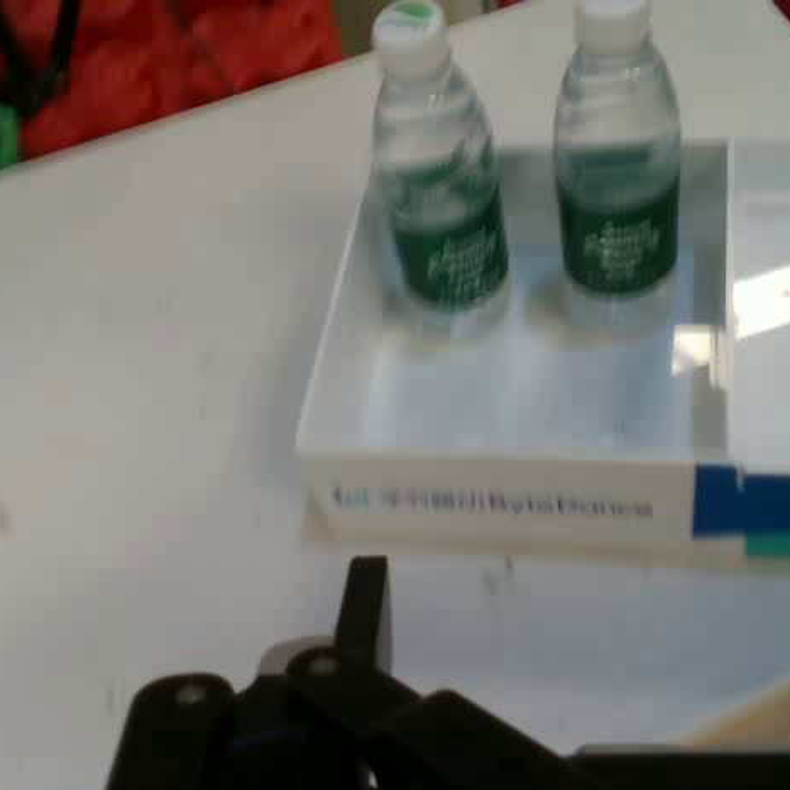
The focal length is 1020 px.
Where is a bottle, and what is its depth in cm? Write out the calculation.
Location: (435, 164)
Endpoints: (378, 178), (494, 155)
Size in pixels = √((494 - 378)² + (178 - 155)²) = 118 px
Actual size ≈ 5.8 cm
Distance = focal length · actual size / size in pixels = 1020 · 5.8 / 118 = 50.1 cm
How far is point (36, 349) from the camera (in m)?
0.646
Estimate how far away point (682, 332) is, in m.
0.562
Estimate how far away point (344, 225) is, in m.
0.662
